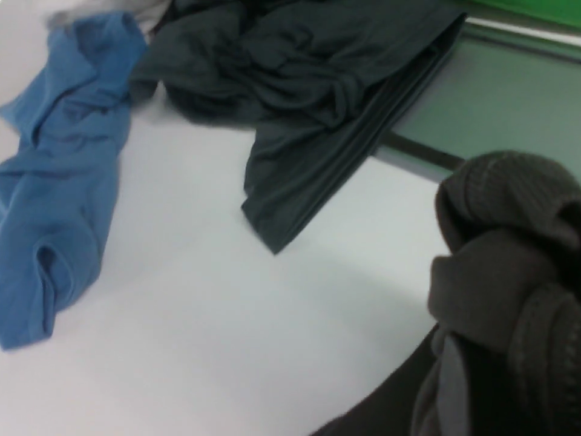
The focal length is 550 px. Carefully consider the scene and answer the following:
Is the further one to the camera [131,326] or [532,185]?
[131,326]

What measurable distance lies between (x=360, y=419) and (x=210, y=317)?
0.15 metres

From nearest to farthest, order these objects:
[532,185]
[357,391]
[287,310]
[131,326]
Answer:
[532,185], [357,391], [287,310], [131,326]

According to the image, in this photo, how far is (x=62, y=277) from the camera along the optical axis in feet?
1.51

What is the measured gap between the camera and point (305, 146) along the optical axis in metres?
0.39

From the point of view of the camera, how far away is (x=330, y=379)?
322mm

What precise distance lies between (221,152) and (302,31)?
118 millimetres

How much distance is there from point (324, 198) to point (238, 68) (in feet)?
0.42

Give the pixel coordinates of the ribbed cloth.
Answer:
(531, 272)

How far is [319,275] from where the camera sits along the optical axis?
0.35m

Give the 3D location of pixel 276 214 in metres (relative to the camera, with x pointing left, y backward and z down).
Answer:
(0.010, -0.390, -0.002)

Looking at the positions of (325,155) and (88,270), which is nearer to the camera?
(325,155)

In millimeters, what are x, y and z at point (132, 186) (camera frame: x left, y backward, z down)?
(138, -481, -27)

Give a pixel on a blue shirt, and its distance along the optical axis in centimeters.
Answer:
(52,181), 47.2 centimeters

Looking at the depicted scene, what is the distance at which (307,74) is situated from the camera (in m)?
0.38

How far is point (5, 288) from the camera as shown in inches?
18.48

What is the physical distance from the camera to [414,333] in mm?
311

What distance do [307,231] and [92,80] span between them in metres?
0.26

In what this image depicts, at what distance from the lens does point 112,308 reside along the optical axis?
43.2cm
